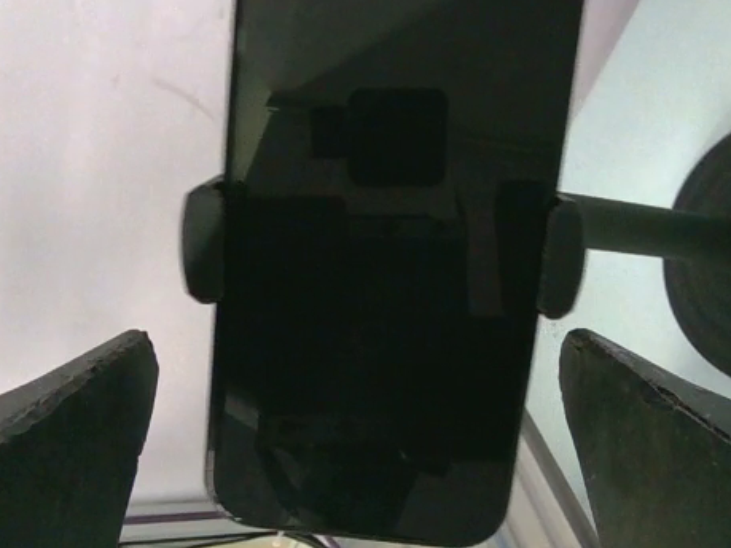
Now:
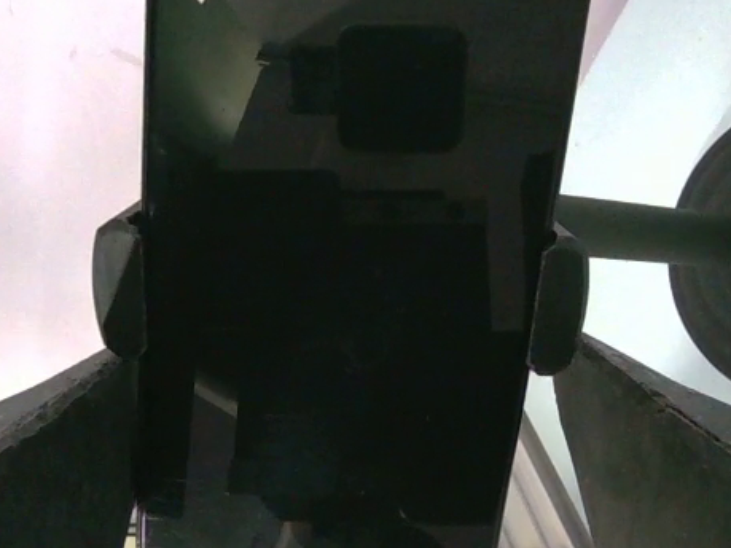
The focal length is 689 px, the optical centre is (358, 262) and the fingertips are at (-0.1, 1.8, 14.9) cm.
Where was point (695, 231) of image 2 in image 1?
[686, 230]
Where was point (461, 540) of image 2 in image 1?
[462, 477]
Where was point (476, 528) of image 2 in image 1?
[479, 464]
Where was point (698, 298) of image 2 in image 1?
[689, 292]
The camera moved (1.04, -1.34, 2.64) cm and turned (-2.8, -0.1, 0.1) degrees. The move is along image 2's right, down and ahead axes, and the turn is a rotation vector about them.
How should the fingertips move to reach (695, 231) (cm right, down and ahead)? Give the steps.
Match in image 1: (686, 230)
Lens distortion: small
Without the rotation = (686, 230) rotated by (2.8, 0.1, -0.1) degrees = (689, 196)
Shift in y = 196 - 231 = -35 px
Pixels from centre = 196 - 262 = -66 px
Depth = (focal length · move down - pixels from centre · move ahead) / shift = (689 · (-1.34) - (-66) · 2.64) / (-35) = (-923.26 - (-174.24)) / (-35) = -749.02 / (-35) = 21.4 cm
Right of the camera = (x - centre x) · depth / focal length = (695 - 358) · 21.4 / 689 = 10.5 cm
Down from the camera = (y - centre y) · depth / focal length = (231 - 262) · 21.4 / 689 = -1.0 cm
Offset = (right, down, depth) - fingertips = (10.5, -1.0, 21.4) - (-0.1, 1.8, 14.9) = (10.6, -2.8, 6.5) cm
Would closing now pinch that exact spot? no
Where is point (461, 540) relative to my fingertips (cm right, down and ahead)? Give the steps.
Match in image 1: (462, 477)
Lens distortion: small
Without the rotation = (462, 477) rotated by (2.8, 0.1, -0.1) degrees = (462, 440)
Shift in y = 440 - 540 = -100 px
Pixels from centre = 440 - 262 = 178 px
Depth = (focal length · move down - pixels from centre · move ahead) / shift = (689 · (-1.34) - 178 · 2.64) / (-100) = (-923.26 - 469.92) / (-100) = -1393.18 / (-100) = 13.9 cm
Right of the camera = (x - centre x) · depth / focal length = (461 - 358) · 13.9 / 689 = 2.1 cm
Down from the camera = (y - centre y) · depth / focal length = (540 - 262) · 13.9 / 689 = 5.6 cm
Offset = (right, down, depth) - fingertips = (2.1, 5.6, 13.9) - (-0.1, 1.8, 14.9) = (2.2, 3.8, -1.0) cm
Would closing now pinch that exact spot? maybe
